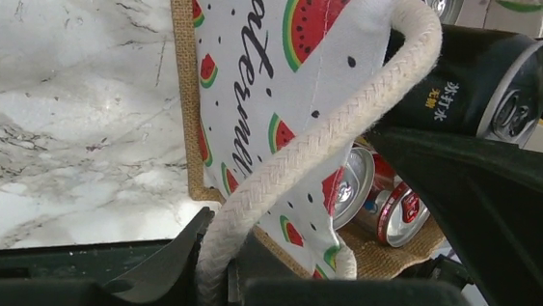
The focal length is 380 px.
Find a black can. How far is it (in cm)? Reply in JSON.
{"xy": [481, 92], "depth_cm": 12.1}
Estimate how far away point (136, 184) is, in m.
0.28
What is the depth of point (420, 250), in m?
0.25
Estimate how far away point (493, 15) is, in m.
0.21
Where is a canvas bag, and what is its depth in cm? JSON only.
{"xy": [285, 101], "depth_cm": 17.7}
